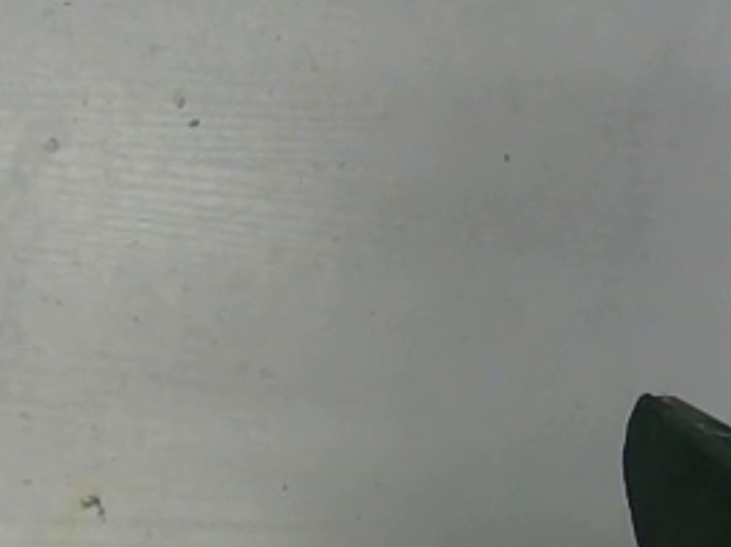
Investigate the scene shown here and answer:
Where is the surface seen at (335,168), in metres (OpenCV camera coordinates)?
(-0.008, -0.029, 0.298)

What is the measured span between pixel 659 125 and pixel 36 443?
0.20m

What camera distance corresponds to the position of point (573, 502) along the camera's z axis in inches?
11.64

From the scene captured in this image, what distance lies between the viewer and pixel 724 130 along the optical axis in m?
0.30

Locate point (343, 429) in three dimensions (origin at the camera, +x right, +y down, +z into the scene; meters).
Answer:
(-0.006, 0.043, 0.294)

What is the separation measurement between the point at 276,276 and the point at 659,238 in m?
0.11

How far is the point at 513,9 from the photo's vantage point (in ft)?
0.99

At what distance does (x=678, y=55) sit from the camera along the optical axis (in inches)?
11.94

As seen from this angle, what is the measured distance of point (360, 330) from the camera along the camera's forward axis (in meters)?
0.30

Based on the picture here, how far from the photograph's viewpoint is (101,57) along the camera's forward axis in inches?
11.68

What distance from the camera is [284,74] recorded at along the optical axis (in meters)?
0.30

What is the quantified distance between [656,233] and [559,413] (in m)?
0.06

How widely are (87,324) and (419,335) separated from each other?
9.2cm

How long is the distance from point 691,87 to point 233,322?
0.14m

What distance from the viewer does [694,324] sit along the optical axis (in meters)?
0.30

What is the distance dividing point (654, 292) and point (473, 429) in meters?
0.06

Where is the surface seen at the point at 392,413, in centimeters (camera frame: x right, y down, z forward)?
(0.7, 3.9, 29.5)

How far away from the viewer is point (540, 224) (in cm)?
29.9
